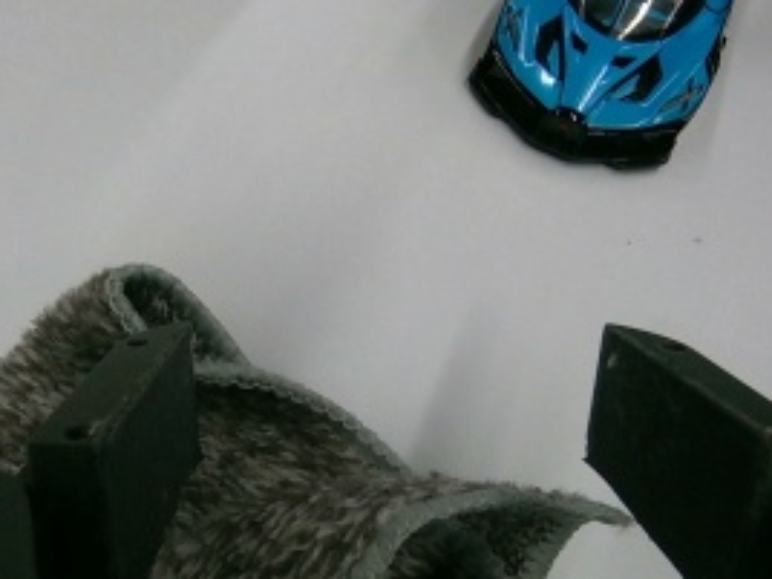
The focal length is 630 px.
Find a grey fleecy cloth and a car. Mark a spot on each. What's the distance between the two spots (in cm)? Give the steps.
Grey fleecy cloth: pixel (341, 560), depth ≈ 9.3 cm
Car: pixel (597, 67), depth ≈ 18.4 cm
Offset in the image plane ≈ 13.4 cm
Depth offset = 18.4 − 9.3 = 9.1 cm
Distance = √(offset in the image plane² + depth offset²) = √(13.4² + 9.1²) = 16.2 cm
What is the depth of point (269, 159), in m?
0.18
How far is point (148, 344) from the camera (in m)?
0.09
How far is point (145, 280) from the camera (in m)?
0.12
